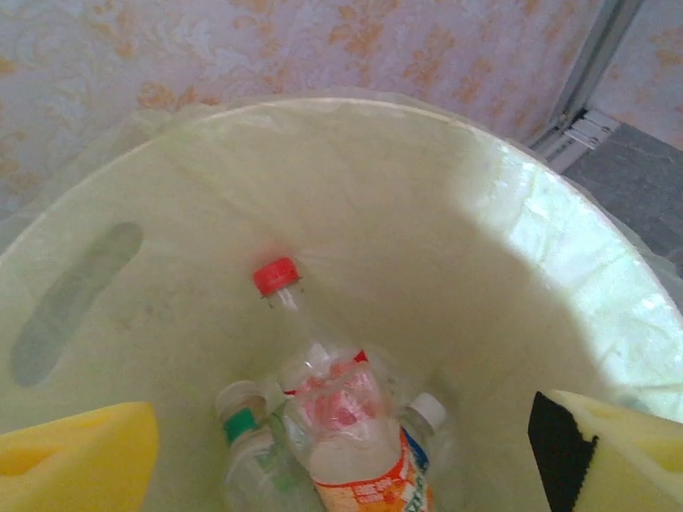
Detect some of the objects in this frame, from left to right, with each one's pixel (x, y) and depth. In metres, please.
plastic bottle with red cap: [317, 350]; 0.286 m
white trash bin: [439, 242]; 0.249 m

